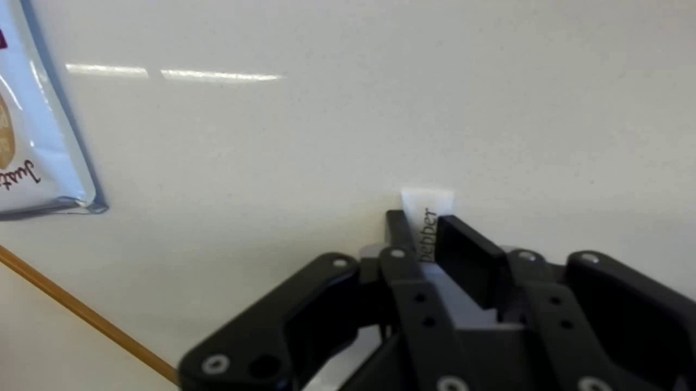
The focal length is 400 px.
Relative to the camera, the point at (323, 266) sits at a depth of 4.9 inches.
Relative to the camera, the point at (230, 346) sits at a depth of 3.4 inches.
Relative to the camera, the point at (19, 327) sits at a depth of 9.1 inches.
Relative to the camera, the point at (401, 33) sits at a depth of 5.8 inches.
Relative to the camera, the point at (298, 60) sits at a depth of 6.2 inches.
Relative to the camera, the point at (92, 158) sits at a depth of 7.4 inches.
